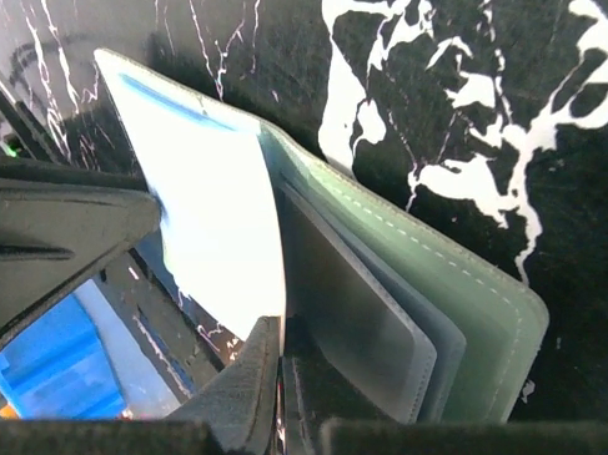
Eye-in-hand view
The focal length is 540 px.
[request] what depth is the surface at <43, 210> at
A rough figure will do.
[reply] 18 cm
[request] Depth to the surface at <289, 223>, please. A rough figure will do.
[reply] 15 cm
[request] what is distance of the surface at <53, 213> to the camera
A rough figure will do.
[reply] 18 cm
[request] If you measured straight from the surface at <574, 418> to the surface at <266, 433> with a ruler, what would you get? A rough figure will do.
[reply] 6 cm
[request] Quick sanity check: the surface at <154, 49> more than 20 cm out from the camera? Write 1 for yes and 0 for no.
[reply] 0
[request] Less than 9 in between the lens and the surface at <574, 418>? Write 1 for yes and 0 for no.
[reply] 1
